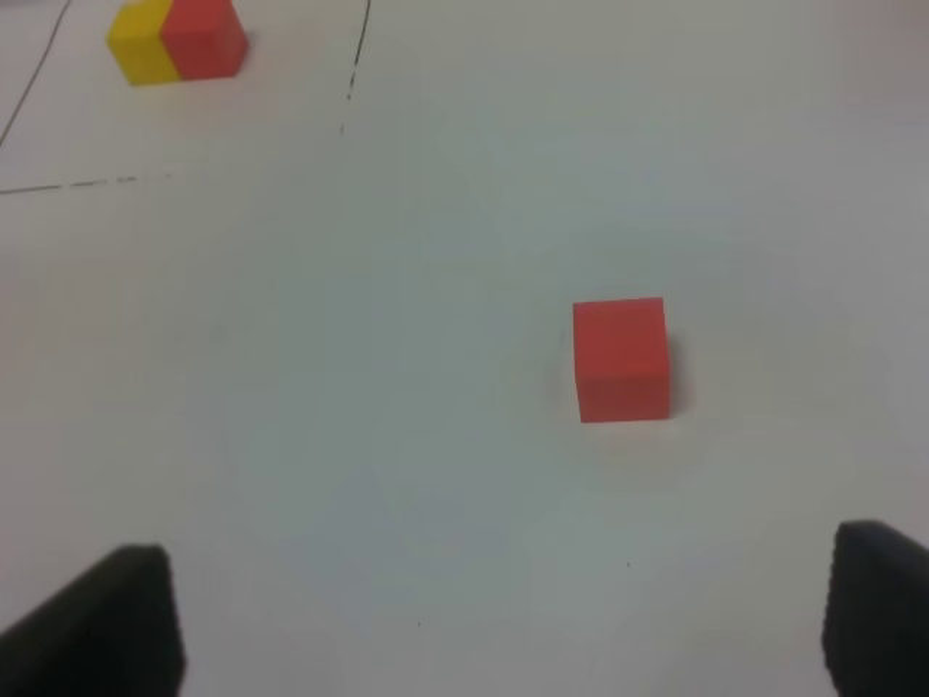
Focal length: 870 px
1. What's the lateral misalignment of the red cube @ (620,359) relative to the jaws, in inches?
It's 2.3 in right.
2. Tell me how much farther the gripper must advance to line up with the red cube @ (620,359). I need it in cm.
Roughly 21.3 cm ahead of the tips.
